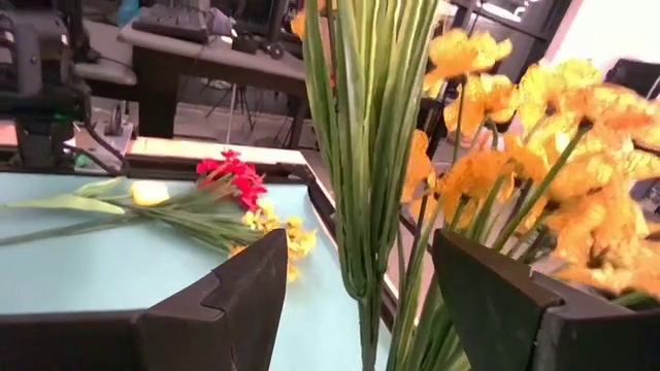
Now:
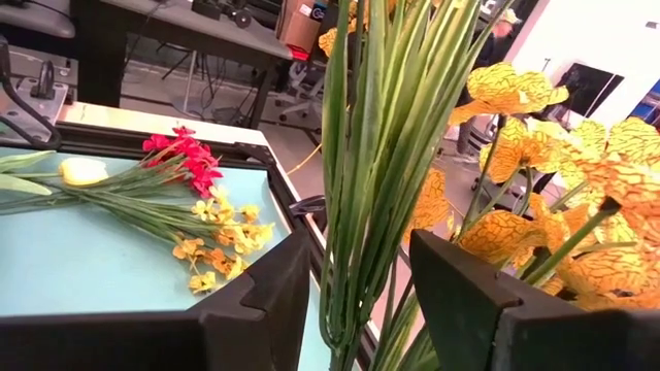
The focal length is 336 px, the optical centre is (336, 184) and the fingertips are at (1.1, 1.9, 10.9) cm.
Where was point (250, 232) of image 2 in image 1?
[295, 237]
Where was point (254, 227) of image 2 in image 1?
[298, 233]
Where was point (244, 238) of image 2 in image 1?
[291, 243]
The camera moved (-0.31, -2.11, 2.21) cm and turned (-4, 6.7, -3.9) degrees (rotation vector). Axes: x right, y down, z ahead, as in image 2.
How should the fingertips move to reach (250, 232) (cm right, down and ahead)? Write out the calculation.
Same point in image 1: (295, 237)
Lens distortion: small
Without the rotation = (295, 237) rotated by (4, -6.7, 3.9) degrees = (252, 210)
Parallax in y = 210 - 232 = -22 px
Pixels from centre = 210 - 184 = 26 px
Depth = (focal length * move down - pixels from centre * move ahead) / parallax = (336 * (-2.11) - 26 * 2.21) / (-22) = (-708.96 - 57.46) / (-22) = -766.42 / (-22) = 34.8 cm
Right of the camera = (x - centre x) * depth / focal length = (250 - 336) * 34.8 / 336 = -8.9 cm
Down from the camera = (y - centre y) * depth / focal length = (232 - 184) * 34.8 / 336 = 5.0 cm
From the fingertips = (right, down, depth) - fingertips = (-8.9, 5.0, 34.8) - (1.1, 1.9, 10.9) = (-10.0, 3.1, 23.9) cm
Is that point where the fingertips would close? no
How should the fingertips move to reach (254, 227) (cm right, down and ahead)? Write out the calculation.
Same point in image 1: (298, 233)
Lens distortion: small
Without the rotation = (298, 233) rotated by (4, -6.7, 3.9) degrees = (255, 206)
Parallax in y = 206 - 227 = -21 px
Pixels from centre = 206 - 184 = 22 px
Depth = (focal length * move down - pixels from centre * move ahead) / parallax = (336 * (-2.11) - 22 * 2.21) / (-21) = (-708.96 - 48.62) / (-21) = -757.58 / (-21) = 36.1 cm
Right of the camera = (x - centre x) * depth / focal length = (254 - 336) * 36.1 / 336 = -8.8 cm
Down from the camera = (y - centre y) * depth / focal length = (227 - 184) * 36.1 / 336 = 4.6 cm
From the fingertips = (right, down, depth) - fingertips = (-8.8, 4.6, 36.1) - (1.1, 1.9, 10.9) = (-9.9, 2.7, 25.2) cm
Is that point where the fingertips would close? no
